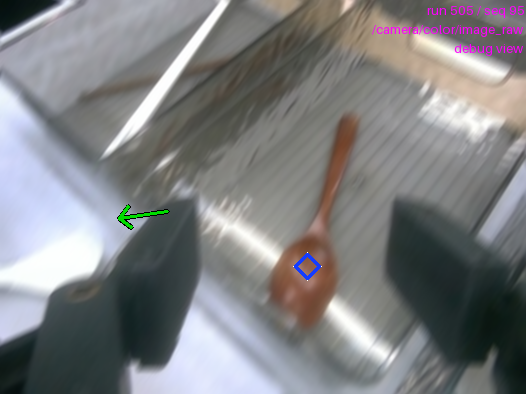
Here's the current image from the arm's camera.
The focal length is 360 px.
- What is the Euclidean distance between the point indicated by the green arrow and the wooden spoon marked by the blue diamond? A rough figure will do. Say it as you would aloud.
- fifteen centimetres
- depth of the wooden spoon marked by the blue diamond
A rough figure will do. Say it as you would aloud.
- twenty-three centimetres
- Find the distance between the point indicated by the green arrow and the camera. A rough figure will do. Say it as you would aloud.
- twenty-eight centimetres
